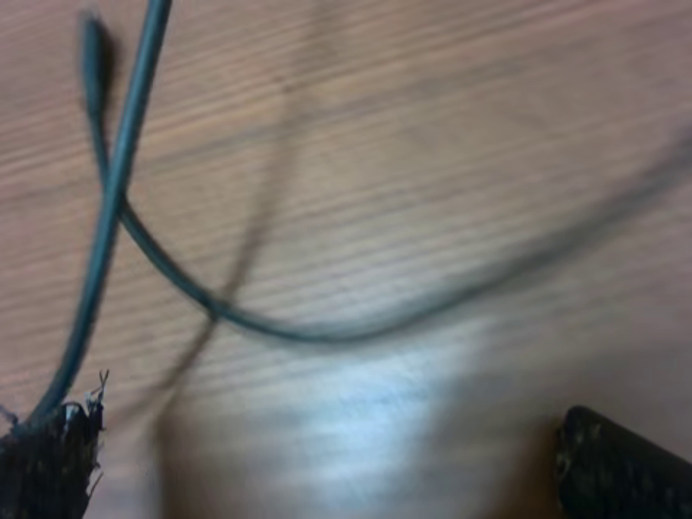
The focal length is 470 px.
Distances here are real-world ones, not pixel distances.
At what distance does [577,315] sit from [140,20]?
18.0 cm

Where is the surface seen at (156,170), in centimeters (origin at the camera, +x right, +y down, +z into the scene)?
(-6.1, -2.9, 14.9)

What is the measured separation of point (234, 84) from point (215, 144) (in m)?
0.02

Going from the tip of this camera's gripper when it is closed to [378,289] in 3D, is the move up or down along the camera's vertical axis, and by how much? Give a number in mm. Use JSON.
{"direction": "up", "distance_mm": 27}

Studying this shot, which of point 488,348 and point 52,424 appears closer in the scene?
point 52,424

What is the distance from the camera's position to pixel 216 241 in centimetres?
13.6

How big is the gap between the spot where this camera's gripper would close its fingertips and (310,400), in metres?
0.02

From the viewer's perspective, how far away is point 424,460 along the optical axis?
0.11 metres

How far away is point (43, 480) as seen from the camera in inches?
2.97

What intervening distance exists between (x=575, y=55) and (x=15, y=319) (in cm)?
18.4

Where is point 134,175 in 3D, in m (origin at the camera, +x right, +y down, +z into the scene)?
(-0.069, -0.028, 0.151)

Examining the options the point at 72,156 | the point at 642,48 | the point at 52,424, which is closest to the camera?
the point at 52,424

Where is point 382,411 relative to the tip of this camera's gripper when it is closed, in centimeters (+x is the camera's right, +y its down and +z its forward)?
(1.2, 0.2, 1.8)

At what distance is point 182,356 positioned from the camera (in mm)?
127

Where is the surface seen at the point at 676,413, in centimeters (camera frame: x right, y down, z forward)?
(7.0, 3.3, 10.1)

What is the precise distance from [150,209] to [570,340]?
123 mm

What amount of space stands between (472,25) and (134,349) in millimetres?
138

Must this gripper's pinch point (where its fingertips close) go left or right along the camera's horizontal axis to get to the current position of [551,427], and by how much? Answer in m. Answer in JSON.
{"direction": "right", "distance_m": 0.048}

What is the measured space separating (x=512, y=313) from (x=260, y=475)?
0.07 metres

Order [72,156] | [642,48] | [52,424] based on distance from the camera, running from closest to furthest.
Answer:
[52,424], [642,48], [72,156]

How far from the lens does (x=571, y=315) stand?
11.1cm

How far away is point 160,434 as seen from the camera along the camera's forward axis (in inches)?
4.77

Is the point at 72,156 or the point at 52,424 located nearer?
the point at 52,424

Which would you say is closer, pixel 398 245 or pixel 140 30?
pixel 398 245

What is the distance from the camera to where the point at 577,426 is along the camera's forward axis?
90 mm

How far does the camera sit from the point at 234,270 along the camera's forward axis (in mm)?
132

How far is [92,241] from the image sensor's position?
0.14 metres
